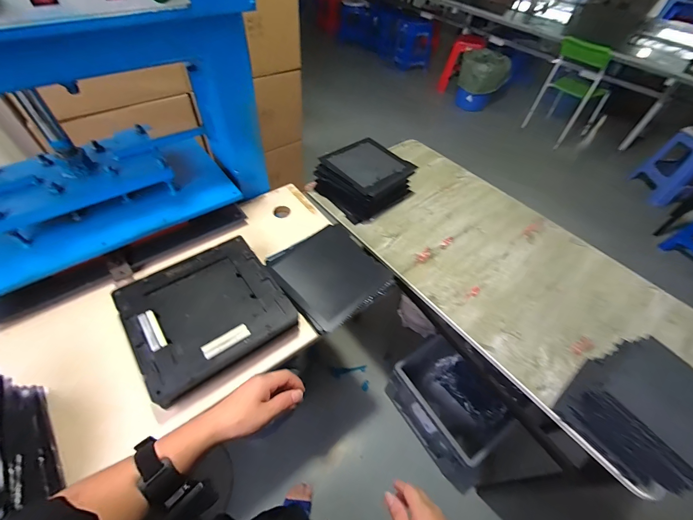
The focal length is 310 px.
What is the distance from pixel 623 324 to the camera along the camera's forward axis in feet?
2.615

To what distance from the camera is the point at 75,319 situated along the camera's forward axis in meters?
0.661

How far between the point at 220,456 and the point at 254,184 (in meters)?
0.919

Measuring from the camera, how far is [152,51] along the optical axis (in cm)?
57.5

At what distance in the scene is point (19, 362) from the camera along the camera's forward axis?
59.4cm

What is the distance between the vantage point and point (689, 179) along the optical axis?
1965mm

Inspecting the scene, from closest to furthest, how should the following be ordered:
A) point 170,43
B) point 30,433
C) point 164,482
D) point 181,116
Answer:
point 164,482
point 30,433
point 170,43
point 181,116

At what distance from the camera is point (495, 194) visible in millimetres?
1111

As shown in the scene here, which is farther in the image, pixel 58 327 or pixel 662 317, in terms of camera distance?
pixel 662 317

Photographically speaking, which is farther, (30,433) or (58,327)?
(58,327)

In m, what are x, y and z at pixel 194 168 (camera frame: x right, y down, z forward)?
(-0.398, -0.241, 0.823)

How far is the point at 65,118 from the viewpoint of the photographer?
1.107 metres

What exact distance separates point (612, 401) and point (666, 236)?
2173mm

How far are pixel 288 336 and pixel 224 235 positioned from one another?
344 mm

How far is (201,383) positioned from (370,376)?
900 millimetres

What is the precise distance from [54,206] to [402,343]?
48.82 inches

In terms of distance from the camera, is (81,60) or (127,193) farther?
(127,193)

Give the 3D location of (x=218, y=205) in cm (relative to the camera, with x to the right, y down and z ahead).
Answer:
(-31.9, -13.6, 78.1)

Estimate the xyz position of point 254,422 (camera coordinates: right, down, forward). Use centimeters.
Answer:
(-11.6, 20.7, 39.8)

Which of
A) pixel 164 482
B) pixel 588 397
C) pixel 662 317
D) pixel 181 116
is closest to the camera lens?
pixel 164 482

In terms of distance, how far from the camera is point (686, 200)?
199.6cm

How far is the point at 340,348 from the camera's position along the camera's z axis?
1402mm

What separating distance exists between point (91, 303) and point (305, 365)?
0.545 m
